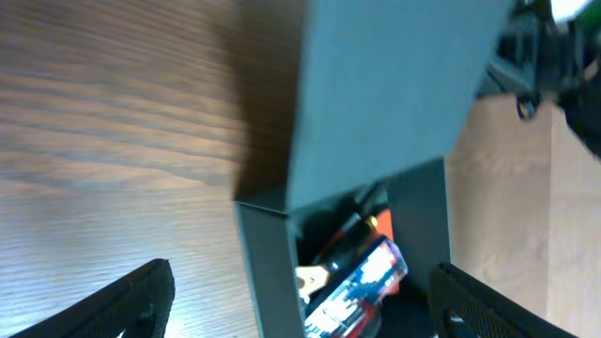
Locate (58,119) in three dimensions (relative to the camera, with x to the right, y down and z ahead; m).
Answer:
(-0.150, -0.031, 0.185)

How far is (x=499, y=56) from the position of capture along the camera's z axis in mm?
285

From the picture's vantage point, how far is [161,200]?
22.3 centimetres

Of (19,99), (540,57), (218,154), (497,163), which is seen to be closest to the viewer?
(19,99)

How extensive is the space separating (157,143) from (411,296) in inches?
13.23

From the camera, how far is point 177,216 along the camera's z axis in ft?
0.75

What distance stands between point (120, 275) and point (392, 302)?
0.979 feet

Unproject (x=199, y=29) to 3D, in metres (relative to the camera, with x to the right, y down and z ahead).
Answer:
(-0.081, -0.109, 0.237)

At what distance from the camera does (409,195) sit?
34.7 cm

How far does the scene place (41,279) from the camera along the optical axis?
18.2cm

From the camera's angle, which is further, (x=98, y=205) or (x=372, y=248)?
(x=372, y=248)

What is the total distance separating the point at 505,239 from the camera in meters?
0.62

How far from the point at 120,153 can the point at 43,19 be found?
8.9 cm

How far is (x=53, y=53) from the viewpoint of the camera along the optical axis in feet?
0.60

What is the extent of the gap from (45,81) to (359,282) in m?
0.28

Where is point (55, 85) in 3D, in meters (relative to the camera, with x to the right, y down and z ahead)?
(-0.151, -0.051, 0.185)

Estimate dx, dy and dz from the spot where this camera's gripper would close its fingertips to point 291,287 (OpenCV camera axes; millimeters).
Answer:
(-7, 47, 112)

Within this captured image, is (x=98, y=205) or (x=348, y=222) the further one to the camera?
(x=348, y=222)

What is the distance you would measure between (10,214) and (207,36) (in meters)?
0.17

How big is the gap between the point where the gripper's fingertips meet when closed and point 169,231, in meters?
0.17

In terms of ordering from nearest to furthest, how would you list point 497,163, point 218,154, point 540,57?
point 218,154, point 540,57, point 497,163

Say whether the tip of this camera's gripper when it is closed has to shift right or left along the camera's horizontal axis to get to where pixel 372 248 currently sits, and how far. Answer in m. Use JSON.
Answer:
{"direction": "right", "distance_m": 0.066}

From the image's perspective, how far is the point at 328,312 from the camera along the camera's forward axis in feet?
0.88

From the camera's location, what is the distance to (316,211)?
0.31m

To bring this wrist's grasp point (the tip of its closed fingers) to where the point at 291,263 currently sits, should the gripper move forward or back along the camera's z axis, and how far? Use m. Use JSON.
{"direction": "forward", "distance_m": 0.105}

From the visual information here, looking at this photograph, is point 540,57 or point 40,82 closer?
point 40,82

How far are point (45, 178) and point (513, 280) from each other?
814mm
